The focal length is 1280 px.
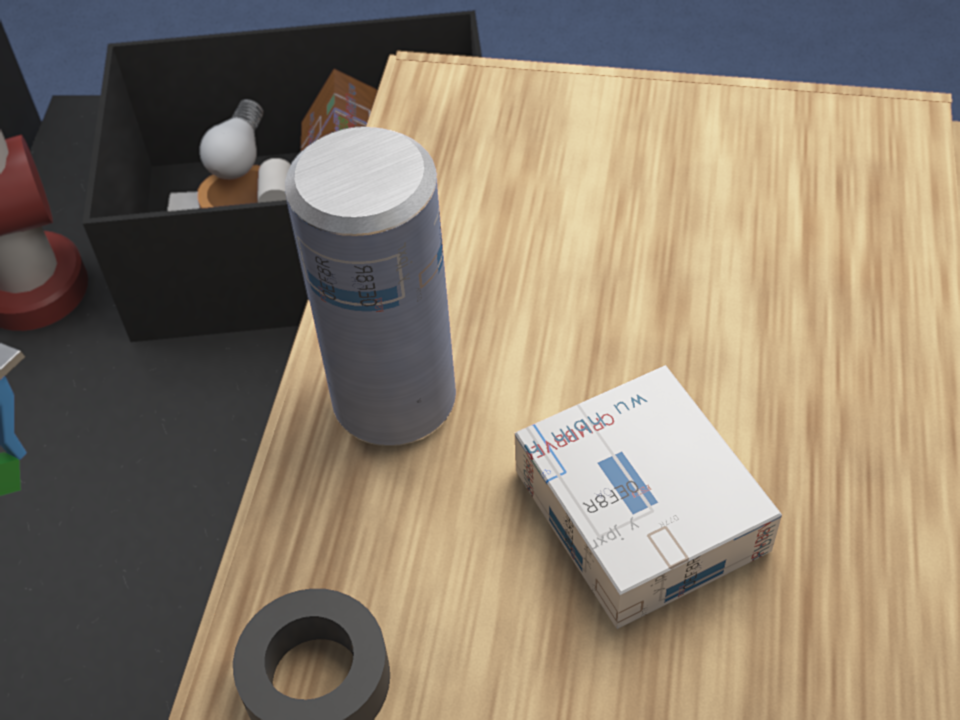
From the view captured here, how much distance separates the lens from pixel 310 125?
4.208 feet

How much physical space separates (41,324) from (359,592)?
904 millimetres

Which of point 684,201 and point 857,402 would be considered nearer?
point 857,402

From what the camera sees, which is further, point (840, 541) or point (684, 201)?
point (684, 201)

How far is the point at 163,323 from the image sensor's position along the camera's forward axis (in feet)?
4.155

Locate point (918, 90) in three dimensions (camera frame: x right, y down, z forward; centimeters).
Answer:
(93.6, -57.5, 272.5)

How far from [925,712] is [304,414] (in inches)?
10.65

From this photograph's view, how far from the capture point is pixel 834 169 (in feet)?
2.049

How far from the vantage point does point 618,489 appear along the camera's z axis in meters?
0.482

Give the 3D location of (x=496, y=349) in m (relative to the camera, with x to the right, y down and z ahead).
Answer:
(0.007, -0.005, 0.563)

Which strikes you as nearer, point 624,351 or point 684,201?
point 624,351

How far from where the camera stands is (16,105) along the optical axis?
1.507m

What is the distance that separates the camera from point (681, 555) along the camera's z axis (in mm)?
463

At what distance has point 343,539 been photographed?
19.92 inches

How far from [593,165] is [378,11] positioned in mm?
2462

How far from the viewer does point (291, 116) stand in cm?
140.2

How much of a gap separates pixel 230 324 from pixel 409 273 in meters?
0.855
